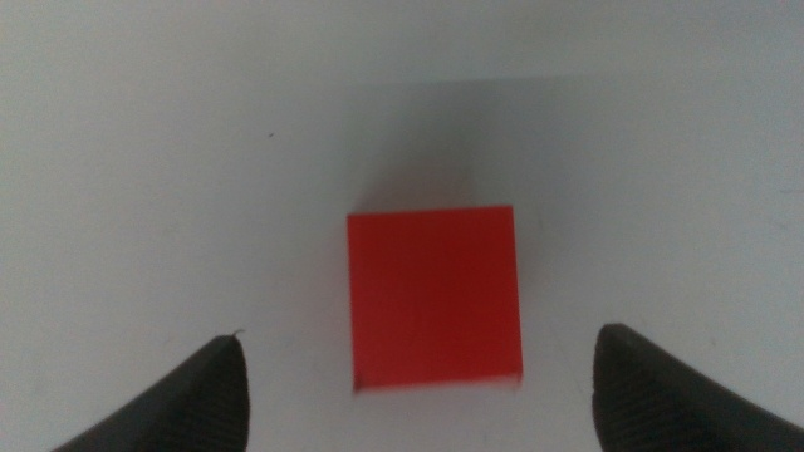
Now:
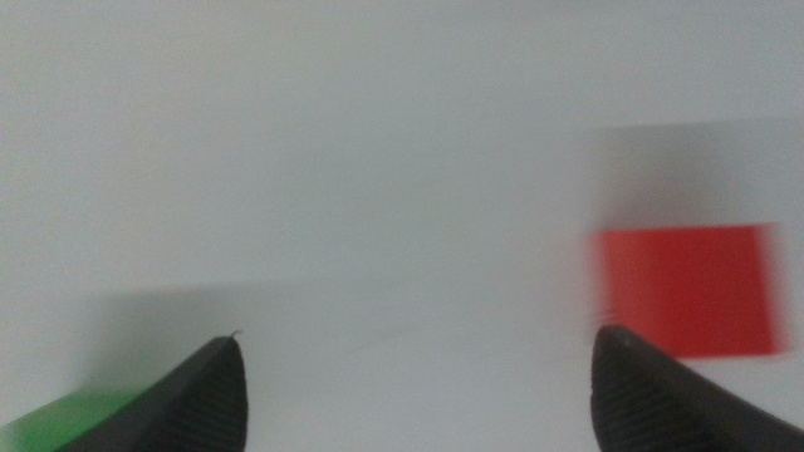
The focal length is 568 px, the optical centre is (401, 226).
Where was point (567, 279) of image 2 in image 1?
out of view
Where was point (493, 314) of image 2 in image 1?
out of view
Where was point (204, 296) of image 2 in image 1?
out of view
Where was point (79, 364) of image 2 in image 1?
out of view
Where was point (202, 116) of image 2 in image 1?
hidden
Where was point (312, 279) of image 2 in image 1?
out of view
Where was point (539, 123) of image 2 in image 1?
hidden
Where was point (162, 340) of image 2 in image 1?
out of view
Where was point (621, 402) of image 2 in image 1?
on the gripper
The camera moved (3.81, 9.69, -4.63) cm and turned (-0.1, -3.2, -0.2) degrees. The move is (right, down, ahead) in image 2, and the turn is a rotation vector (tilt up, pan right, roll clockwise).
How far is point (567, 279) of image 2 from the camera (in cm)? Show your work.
In image 1: out of view, so can't triangulate
Estimated depth ~ 26.4 cm
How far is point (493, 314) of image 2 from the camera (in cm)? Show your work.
In image 1: out of view, so can't triangulate
Estimated depth ~ 26.3 cm
